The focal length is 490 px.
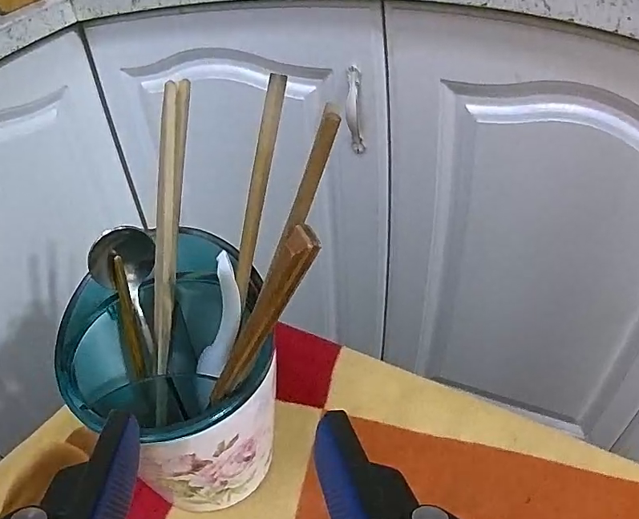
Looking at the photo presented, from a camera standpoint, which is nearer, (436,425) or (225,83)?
(436,425)

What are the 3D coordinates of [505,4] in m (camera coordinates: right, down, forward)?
(0.182, -0.234, 0.392)

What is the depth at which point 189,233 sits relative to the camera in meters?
0.275

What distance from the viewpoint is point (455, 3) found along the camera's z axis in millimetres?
428

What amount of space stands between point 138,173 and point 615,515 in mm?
800

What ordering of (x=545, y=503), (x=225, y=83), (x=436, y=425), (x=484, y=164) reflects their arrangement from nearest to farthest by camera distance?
(x=545, y=503) → (x=436, y=425) → (x=484, y=164) → (x=225, y=83)

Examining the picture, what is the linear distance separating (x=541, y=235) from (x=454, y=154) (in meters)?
0.142

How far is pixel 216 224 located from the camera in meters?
0.786

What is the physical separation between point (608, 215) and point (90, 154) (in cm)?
72.7

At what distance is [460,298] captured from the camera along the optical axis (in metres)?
0.670

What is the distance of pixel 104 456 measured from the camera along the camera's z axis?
0.295 feet

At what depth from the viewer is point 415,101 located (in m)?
0.523

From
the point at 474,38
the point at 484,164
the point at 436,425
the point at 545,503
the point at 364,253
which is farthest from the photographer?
the point at 364,253

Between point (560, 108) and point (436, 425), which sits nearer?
point (436, 425)

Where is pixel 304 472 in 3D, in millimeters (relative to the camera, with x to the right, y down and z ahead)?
(-6, 140, 306)

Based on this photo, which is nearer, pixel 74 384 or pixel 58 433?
pixel 74 384

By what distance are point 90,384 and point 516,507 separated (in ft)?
0.903

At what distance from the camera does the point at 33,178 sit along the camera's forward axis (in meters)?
0.611

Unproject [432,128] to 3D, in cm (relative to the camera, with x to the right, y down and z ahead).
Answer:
(13.1, -14.6, 53.4)

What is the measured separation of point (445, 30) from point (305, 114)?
8.15 inches

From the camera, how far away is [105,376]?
262 millimetres

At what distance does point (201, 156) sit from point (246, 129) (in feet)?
0.331

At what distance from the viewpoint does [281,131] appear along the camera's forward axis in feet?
2.030
